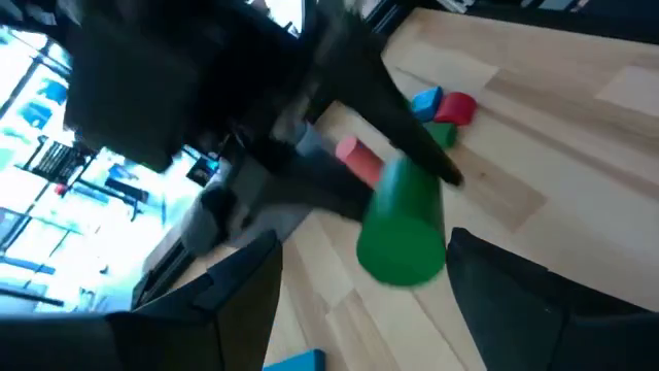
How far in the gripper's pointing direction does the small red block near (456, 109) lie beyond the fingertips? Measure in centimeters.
Only counting the approach direction, the small red block near (456, 109) is forward of the fingertip plane by 25.0 cm.
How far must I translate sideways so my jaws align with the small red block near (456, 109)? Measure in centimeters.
Taken left-right from the claw, the small red block near (456, 109) is located 11.6 cm right.
